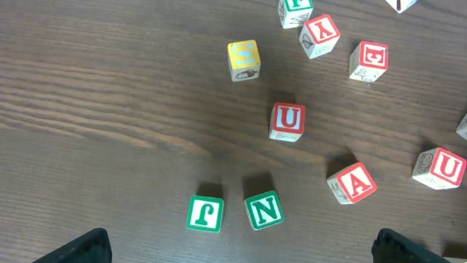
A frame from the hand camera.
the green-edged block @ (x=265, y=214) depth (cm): 25.6
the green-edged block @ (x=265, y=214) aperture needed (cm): 3.0
